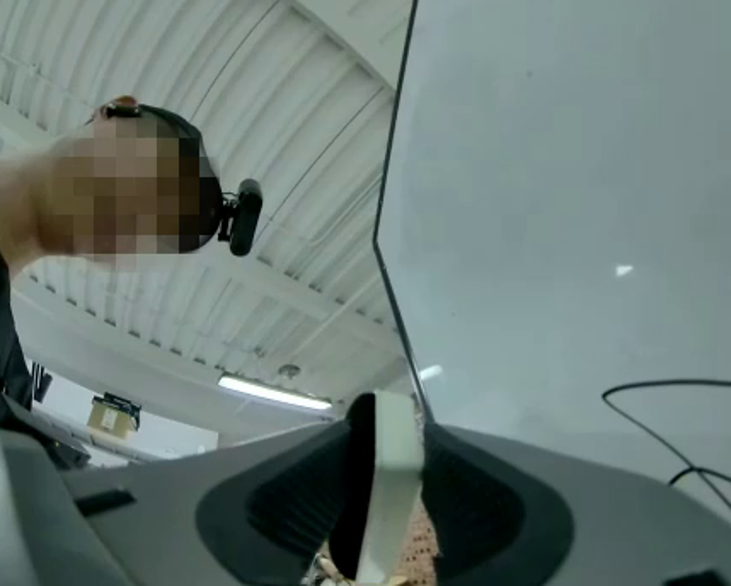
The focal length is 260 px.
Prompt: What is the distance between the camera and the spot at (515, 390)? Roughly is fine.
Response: approximately 5 inches

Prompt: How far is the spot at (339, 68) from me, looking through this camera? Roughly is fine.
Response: approximately 46 inches

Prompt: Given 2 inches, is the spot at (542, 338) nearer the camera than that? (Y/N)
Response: N

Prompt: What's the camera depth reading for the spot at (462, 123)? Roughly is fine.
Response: approximately 7 inches

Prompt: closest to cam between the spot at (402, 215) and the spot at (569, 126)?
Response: the spot at (569, 126)

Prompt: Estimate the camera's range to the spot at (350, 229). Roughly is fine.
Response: approximately 72 inches

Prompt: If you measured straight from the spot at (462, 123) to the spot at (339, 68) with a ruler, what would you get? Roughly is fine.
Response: approximately 58 inches

